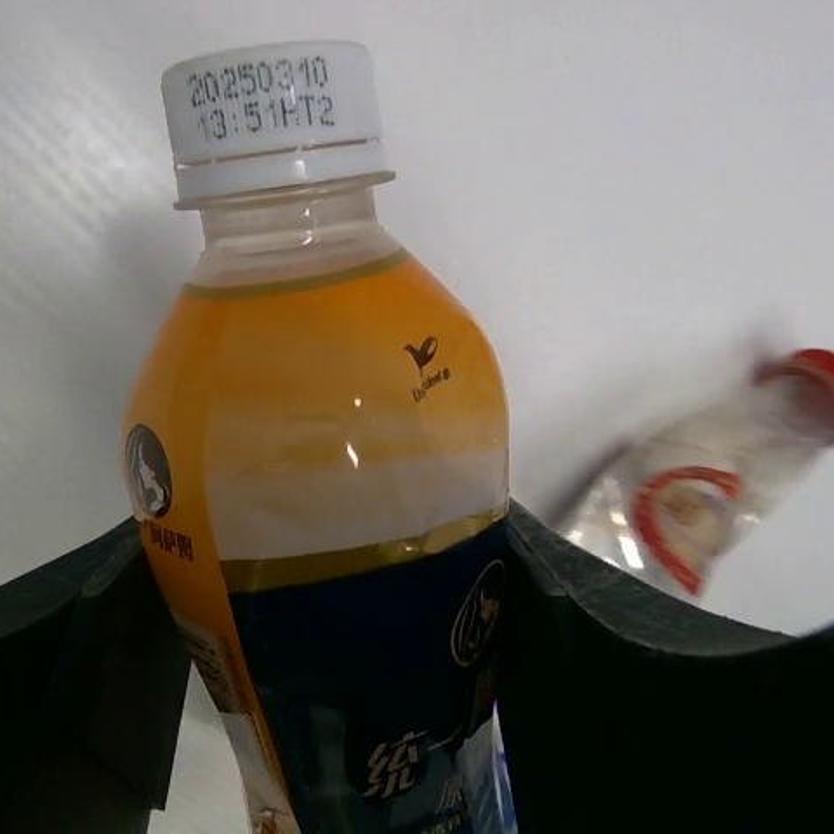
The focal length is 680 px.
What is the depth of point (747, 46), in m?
0.264
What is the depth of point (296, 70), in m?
0.081
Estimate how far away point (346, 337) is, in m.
0.085
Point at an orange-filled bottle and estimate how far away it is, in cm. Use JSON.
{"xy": [332, 436], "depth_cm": 8.2}
